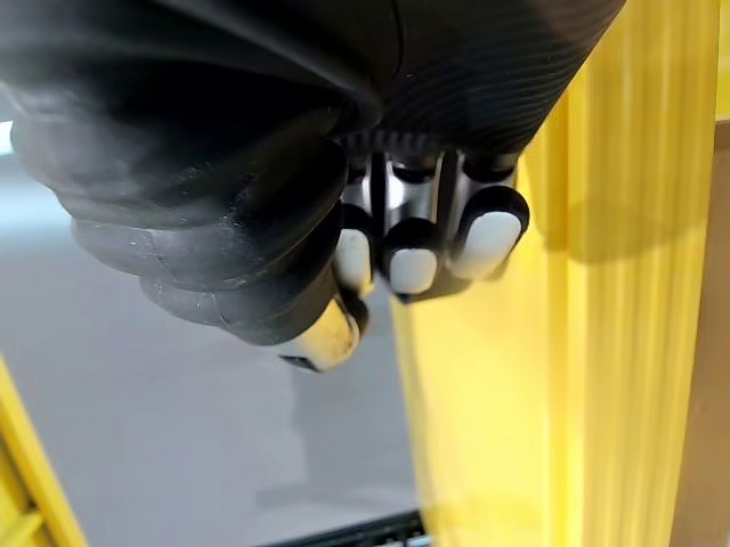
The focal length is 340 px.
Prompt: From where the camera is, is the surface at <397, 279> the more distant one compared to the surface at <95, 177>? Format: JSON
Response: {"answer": true}

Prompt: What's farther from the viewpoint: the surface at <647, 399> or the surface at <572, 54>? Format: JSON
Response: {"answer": "surface at <647, 399>"}

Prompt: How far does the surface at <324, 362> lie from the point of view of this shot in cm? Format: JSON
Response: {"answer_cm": 11}

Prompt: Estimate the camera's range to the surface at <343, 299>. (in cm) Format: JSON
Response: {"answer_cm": 12}

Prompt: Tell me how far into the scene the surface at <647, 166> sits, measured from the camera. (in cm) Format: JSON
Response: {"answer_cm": 13}

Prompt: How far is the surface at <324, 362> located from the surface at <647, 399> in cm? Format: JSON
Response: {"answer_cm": 15}

